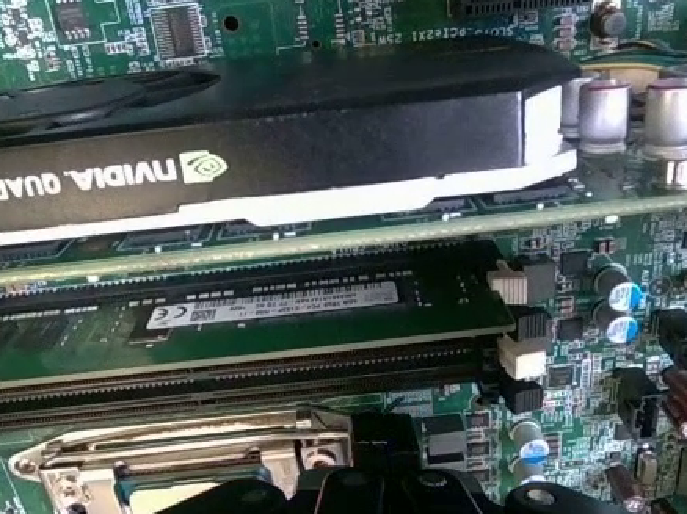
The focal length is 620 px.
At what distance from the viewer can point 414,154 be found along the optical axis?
6.4 cm

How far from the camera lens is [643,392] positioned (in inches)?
6.22

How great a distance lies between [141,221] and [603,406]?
0.15 metres

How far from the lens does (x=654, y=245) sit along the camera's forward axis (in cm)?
15.0

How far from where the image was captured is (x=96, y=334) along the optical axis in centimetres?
13.1

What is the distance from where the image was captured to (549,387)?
0.549 feet

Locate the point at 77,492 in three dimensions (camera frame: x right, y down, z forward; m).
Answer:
(-0.073, 0.065, 0.167)

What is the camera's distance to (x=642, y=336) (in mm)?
161

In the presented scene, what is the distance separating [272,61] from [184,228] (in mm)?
47

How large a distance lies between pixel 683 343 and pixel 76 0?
0.15m

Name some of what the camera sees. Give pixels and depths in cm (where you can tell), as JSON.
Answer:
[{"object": "cpu", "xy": [167, 497]}, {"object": "green motherboard", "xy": [303, 7], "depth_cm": 12.3}, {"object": "graphics card", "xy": [209, 155], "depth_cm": 6.3}]

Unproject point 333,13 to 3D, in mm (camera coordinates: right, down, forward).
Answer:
(-2, -49, 124)

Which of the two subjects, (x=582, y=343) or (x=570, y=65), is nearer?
(x=570, y=65)

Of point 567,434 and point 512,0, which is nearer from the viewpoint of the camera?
point 512,0

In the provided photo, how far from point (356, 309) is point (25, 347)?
7.1 centimetres

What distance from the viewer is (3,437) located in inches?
6.56

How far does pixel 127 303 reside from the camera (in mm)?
141

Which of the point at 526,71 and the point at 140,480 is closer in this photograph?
the point at 526,71
